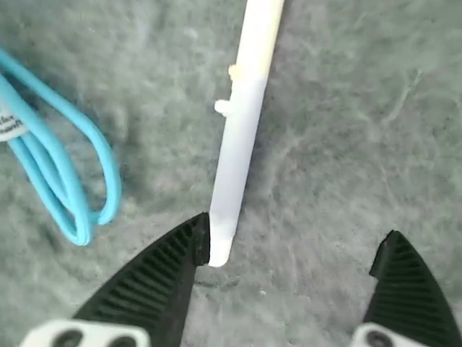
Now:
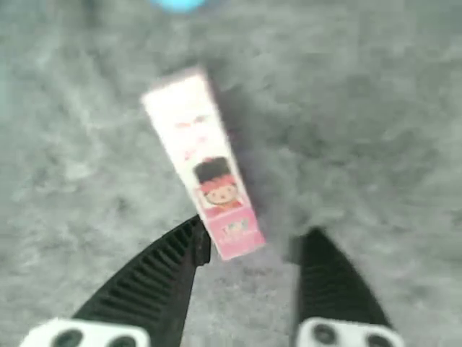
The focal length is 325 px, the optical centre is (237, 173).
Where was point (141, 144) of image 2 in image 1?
hidden
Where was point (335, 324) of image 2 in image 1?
on the gripper
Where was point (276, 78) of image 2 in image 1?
hidden
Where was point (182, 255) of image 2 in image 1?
on the gripper
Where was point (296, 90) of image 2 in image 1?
hidden
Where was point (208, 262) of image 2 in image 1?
on the gripper
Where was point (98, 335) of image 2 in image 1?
on the gripper
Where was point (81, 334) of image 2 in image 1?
on the gripper
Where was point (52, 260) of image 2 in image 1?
out of view
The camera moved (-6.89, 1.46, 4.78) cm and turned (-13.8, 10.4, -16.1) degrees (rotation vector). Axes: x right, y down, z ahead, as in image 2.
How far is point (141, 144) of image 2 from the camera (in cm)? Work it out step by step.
In image 1: hidden, so can't triangulate
Depth by eye ≈ 10.7 cm
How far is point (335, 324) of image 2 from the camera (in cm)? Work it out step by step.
In image 1: it moves with the camera, so can't triangulate
Depth by eye ≈ 7.8 cm
